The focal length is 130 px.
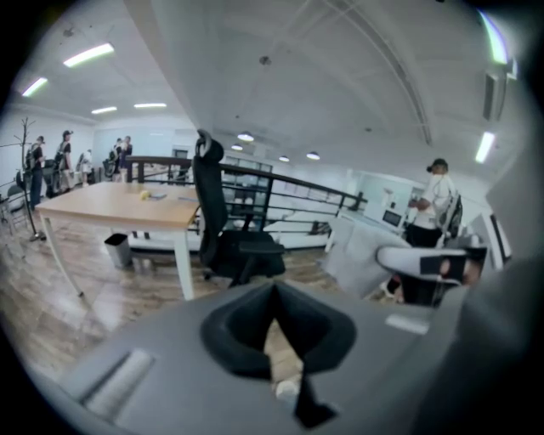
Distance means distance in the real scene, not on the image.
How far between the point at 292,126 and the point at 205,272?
16.010 ft

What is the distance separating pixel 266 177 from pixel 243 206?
41.1 cm

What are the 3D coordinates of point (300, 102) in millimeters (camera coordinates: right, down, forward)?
(757, -3089, 2692)

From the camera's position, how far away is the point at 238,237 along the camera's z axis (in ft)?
3.326

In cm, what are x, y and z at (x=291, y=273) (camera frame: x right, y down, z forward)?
(22.3, 63.1, 135.8)

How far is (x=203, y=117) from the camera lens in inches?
109.44

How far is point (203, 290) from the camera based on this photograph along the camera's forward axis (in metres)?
0.907

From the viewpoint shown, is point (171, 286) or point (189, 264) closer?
point (189, 264)

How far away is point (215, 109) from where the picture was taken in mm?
2801

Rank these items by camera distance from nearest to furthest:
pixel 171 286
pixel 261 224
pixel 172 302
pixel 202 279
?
pixel 172 302, pixel 171 286, pixel 202 279, pixel 261 224

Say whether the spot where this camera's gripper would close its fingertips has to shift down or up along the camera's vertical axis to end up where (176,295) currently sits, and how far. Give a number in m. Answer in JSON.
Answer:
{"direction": "down", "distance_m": 0.556}

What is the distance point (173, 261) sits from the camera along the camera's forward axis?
108.7cm

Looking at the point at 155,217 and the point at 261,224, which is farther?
the point at 261,224

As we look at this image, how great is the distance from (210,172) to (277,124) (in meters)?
4.496

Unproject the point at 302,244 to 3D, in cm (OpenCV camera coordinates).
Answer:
(47.2, 41.6, 195.9)

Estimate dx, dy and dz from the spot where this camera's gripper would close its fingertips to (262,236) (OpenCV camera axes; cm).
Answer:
(-9.5, 11.4, 101.7)

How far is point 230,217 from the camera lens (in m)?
1.427

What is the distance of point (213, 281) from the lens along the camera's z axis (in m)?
1.030

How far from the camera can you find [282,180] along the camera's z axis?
146.6 centimetres

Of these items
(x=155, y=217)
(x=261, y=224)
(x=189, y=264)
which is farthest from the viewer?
(x=261, y=224)

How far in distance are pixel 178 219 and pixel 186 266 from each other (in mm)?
233

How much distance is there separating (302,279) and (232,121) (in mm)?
5100

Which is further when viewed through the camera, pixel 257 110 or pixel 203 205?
pixel 257 110

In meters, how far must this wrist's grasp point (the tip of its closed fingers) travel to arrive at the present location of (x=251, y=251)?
0.497

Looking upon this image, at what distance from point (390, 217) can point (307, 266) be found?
52.46 inches

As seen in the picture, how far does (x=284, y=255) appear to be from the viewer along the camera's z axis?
1701 mm
